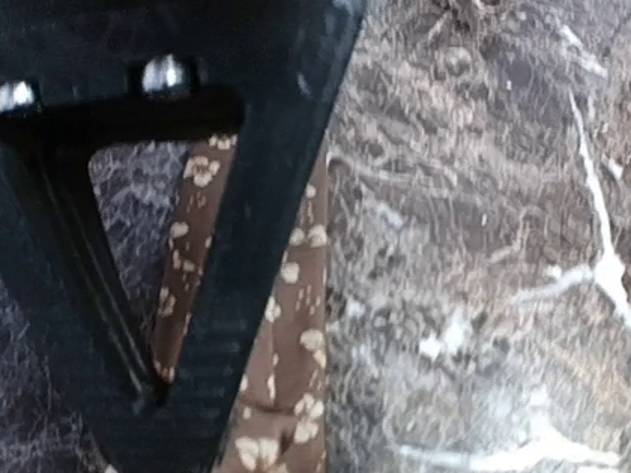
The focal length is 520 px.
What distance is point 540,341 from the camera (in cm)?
14.6

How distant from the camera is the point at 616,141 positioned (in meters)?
0.204

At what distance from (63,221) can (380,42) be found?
191mm

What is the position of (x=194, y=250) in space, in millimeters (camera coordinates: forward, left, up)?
(146, 35, -4)

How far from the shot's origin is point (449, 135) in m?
0.194

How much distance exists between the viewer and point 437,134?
19.4 cm

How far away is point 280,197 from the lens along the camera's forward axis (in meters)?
0.064

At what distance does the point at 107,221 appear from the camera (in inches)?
6.34

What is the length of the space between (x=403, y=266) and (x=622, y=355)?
80mm

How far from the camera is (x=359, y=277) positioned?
15.5cm

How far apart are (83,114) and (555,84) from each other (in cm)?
22.3

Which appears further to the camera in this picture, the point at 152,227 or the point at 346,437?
the point at 152,227

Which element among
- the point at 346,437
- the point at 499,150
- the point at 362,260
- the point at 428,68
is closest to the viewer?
the point at 346,437

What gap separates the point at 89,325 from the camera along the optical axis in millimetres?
69

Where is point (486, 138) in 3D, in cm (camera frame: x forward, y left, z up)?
(19.5, -6.8, 3.9)

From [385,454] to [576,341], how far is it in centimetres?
7.2

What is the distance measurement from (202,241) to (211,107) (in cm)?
8.5

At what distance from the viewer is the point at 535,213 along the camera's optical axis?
175 millimetres

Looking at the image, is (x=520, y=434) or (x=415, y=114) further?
(x=415, y=114)

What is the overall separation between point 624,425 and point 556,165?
4.07 inches

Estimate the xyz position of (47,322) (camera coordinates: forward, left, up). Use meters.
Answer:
(0.068, 0.039, -0.012)

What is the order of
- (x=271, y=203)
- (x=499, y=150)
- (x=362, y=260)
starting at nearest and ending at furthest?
(x=271, y=203)
(x=362, y=260)
(x=499, y=150)

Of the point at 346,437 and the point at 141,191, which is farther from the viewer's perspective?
the point at 141,191
